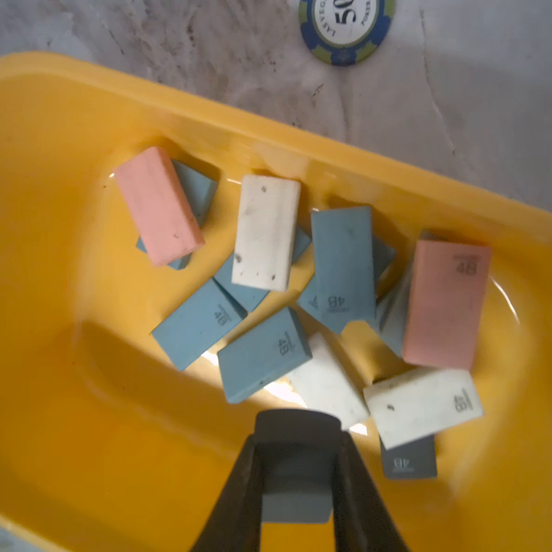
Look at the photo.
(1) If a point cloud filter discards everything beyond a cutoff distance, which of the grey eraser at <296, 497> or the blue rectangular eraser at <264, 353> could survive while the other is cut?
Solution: the grey eraser
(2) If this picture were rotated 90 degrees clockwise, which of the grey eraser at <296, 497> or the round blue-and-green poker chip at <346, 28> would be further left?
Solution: the grey eraser
